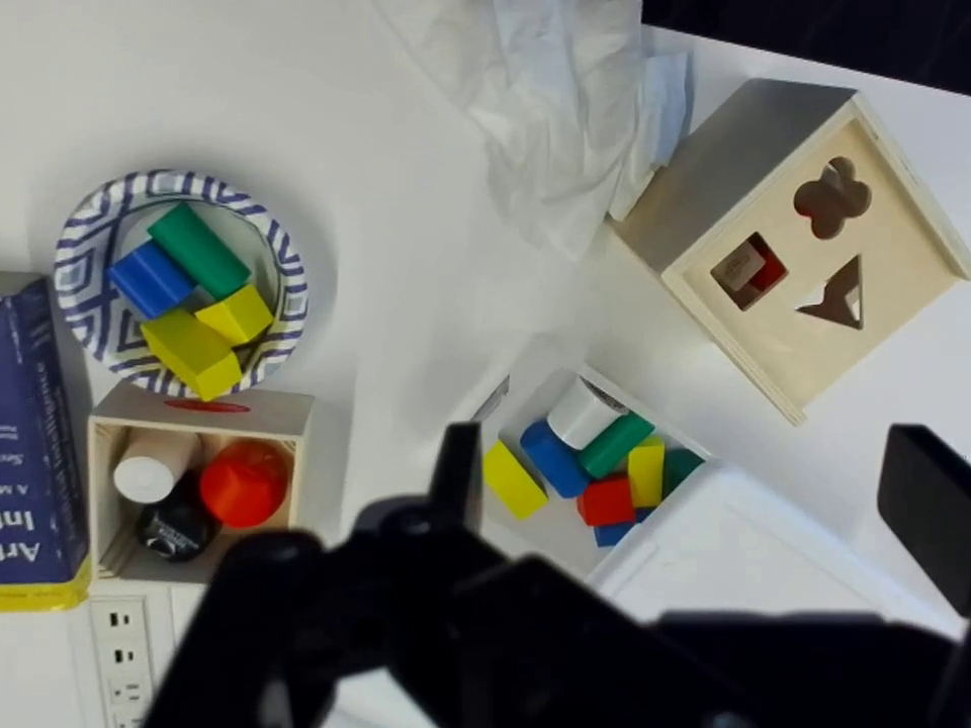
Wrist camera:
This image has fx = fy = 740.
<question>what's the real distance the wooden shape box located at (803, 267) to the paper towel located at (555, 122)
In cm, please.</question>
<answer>18.6</answer>
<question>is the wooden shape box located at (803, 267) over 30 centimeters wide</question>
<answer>no</answer>
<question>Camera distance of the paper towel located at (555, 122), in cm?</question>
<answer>49.2</answer>
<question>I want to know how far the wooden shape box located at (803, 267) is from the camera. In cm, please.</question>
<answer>43.6</answer>
